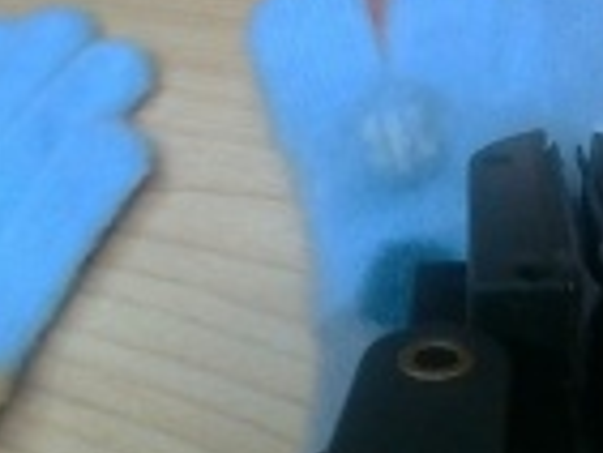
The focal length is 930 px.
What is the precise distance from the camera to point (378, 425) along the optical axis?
0.064 m

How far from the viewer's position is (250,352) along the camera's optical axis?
0.628 feet

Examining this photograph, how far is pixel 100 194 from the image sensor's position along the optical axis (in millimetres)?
212

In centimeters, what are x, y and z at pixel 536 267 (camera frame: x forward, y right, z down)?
(7.4, 1.9, 0.3)

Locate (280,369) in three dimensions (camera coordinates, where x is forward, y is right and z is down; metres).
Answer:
(0.188, -0.003, 0.028)

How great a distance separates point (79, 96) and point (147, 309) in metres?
0.058

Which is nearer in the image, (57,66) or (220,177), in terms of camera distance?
(220,177)

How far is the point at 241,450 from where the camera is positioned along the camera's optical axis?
182 mm

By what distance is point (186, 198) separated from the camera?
8.47 inches

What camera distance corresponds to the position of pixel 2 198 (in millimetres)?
217

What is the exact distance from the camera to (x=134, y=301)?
0.674ft

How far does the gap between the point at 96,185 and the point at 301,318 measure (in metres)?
0.056

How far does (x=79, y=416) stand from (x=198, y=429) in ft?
0.083

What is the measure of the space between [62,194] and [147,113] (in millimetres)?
30

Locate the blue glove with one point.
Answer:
(425, 121)

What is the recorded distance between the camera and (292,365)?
0.188 metres
